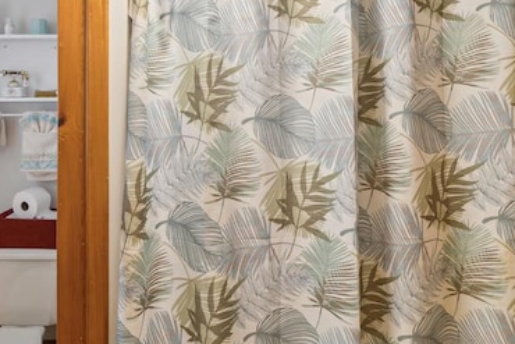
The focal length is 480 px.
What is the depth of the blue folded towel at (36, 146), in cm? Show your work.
Edge pixels: (38, 111), (38, 181)
Real size ~ 34.5 cm
Size in the image = 181 - 111 = 70 px
Depth = focal length * real size / size in the image = 480 * 34.5 / 70 = 236.6 cm
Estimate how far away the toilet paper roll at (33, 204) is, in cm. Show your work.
Edge pixels: (12, 202), (51, 202)
Real size ~ 19.8 cm
Size in the image = 51 - 12 = 39 px
Depth = focal length * real size / size in the image = 480 * 19.8 / 39 = 243.7 cm
